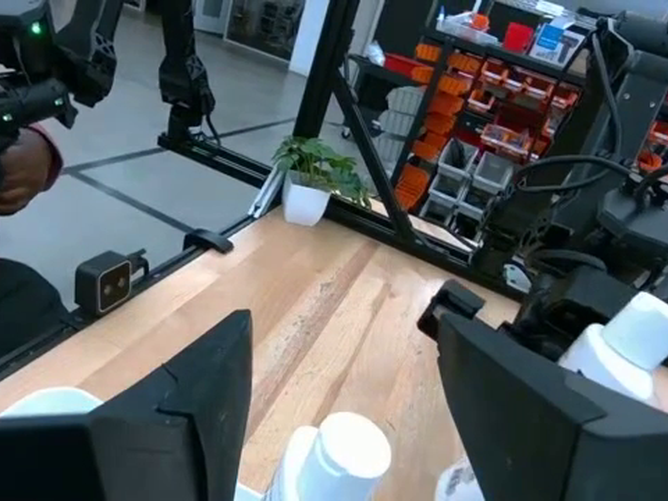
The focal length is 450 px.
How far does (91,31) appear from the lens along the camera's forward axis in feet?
1.544

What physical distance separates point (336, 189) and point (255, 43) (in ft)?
18.492

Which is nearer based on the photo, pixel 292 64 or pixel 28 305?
pixel 28 305

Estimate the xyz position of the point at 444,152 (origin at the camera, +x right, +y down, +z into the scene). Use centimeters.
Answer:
(63.1, -56.5, 264.6)

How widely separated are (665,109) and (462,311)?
7.400 ft

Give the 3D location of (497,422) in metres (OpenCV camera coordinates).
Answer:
(0.029, 0.030, 0.081)

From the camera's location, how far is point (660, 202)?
0.367 meters

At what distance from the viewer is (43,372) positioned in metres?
0.349

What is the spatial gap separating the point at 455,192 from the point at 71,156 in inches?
88.82

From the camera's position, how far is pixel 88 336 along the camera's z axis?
395 mm

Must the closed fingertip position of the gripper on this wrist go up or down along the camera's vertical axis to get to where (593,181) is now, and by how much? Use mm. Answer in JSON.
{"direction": "up", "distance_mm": 83}

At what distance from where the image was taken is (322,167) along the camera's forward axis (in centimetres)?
72.4

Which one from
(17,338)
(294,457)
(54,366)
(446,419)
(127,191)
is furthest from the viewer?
(127,191)

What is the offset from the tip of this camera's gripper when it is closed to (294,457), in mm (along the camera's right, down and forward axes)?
(-19, 61, 66)

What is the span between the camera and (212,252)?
0.586 m

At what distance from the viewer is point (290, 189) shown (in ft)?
2.332

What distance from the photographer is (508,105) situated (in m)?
2.415

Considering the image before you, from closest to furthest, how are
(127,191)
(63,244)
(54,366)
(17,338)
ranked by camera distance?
1. (54,366)
2. (17,338)
3. (63,244)
4. (127,191)

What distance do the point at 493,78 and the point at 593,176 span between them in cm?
221.6

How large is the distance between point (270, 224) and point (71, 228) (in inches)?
66.45

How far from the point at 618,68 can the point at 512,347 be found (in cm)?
47.7

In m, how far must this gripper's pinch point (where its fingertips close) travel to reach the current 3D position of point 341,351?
0.395

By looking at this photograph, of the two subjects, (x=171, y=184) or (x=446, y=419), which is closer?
(x=446, y=419)

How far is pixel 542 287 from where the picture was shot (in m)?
0.392

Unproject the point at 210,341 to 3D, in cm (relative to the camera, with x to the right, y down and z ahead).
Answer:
(-2.3, 1.7, 8.4)

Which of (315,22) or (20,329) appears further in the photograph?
(315,22)

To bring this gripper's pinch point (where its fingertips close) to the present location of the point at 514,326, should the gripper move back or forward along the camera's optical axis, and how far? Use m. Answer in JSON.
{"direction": "forward", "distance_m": 0.247}
